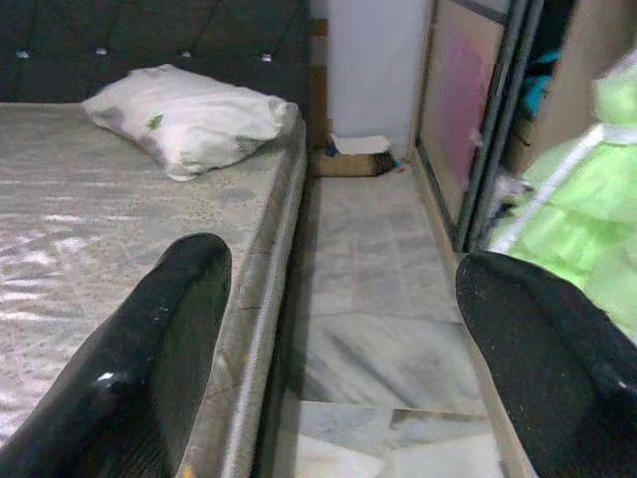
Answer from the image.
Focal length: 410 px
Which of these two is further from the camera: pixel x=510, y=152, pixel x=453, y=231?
pixel x=453, y=231
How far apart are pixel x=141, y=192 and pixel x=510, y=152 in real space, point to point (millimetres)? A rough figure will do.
roughly 898 mm
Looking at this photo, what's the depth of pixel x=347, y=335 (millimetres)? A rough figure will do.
roughly 1057 mm
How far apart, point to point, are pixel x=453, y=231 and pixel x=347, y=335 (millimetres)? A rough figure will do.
roughly 446 mm
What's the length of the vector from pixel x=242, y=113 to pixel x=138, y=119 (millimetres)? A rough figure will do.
roughly 249 mm
